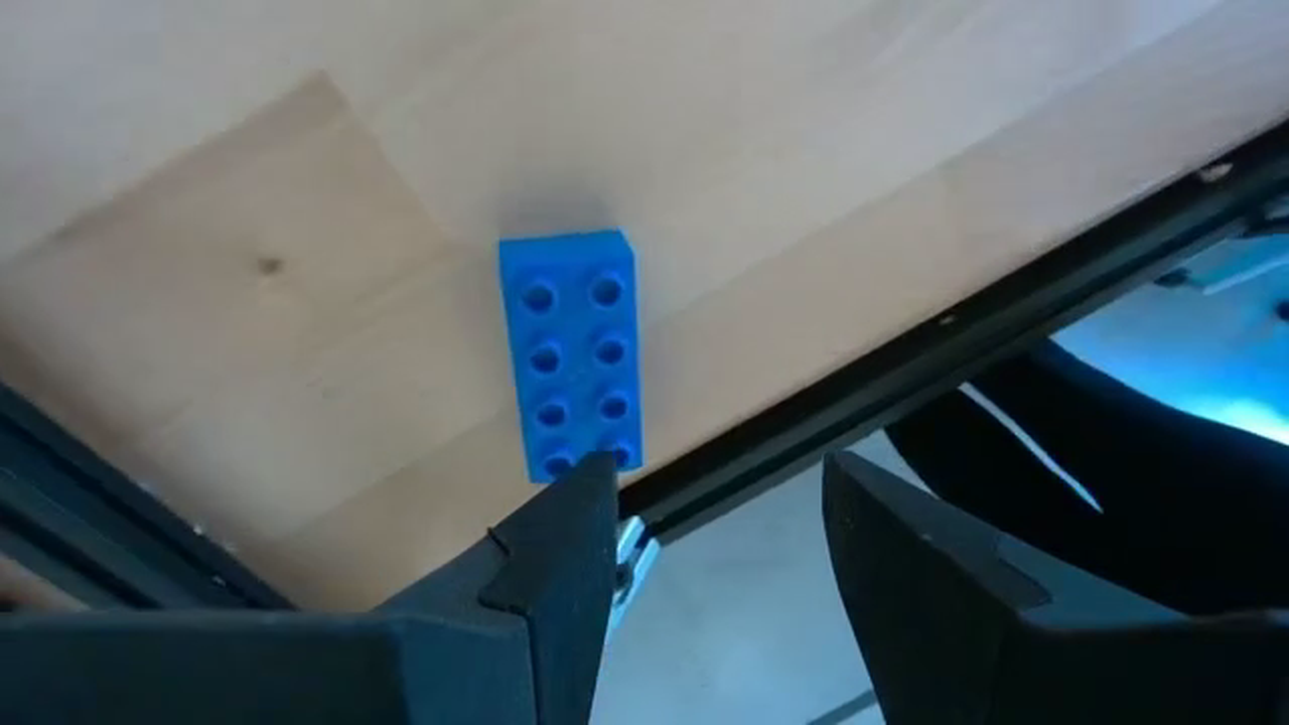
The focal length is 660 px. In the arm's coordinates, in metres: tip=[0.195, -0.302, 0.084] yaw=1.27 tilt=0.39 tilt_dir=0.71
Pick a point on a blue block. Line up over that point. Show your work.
Blue block: at (570, 270)
Where the gripper would land: (606, 319)
Error right in the picture ≈ -0.008 m
Error up in the picture ≈ 0.012 m
Picture right, in the arm's axes = (cos(yaw), sin(yaw)) = (cos(1.27), sin(1.27)) = (0.296, 0.955)
Picture up, in the arm's axes = (-sin(yaw), cos(yaw)) = (-0.955, 0.296)
Move = error right × picture right + error up × picture up = -0.008 × (0.296, 0.955) + 0.012 × (-0.955, 0.296) = (-0.014, -0.004) m
Goal = tip + move = (0.195, -0.302) + (-0.014, -0.004) = (0.181, -0.306) m
Distance to move = √((-0.014)² + (-0.004)²) = 0.015 m
Lined up before the move (within 0.02 m)? 0.015 < 0.02, so yes
